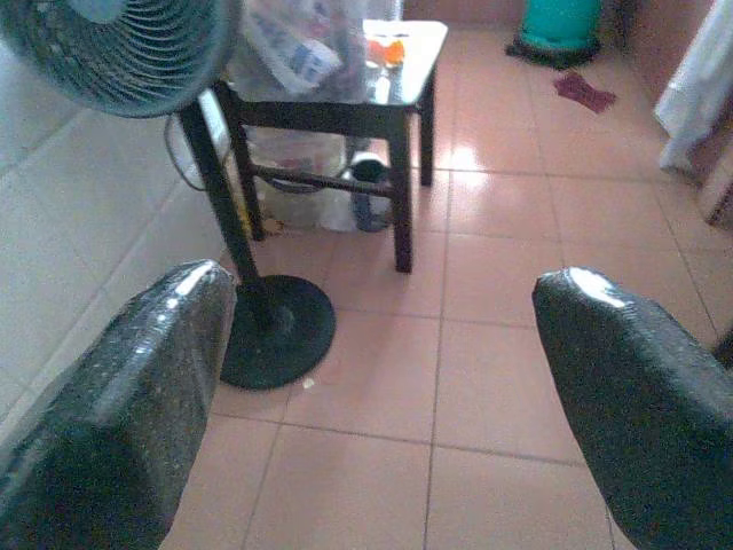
The depth at the spot at column 12, row 298 is 60 centimeters.
In this image, the depth of the spot at column 34, row 32 is roughly 48 centimeters.
Measured from the camera, the spot at column 693, row 378 is 6 centimeters away.
Judging by eye, the spot at column 558, row 197 is 121 centimeters from the camera.
Measured from the camera, the spot at column 239, row 132 is 94 centimeters away.
From the camera's viewpoint, the closer of the spot at column 664, row 389 and the spot at column 307, row 292 is the spot at column 664, row 389.
The distance separating the spot at column 12, row 298 and the spot at column 693, row 378 is roughly 74 centimeters.
Taking depth into account, the spot at column 664, row 389 and the spot at column 239, row 132 are 98 centimeters apart.
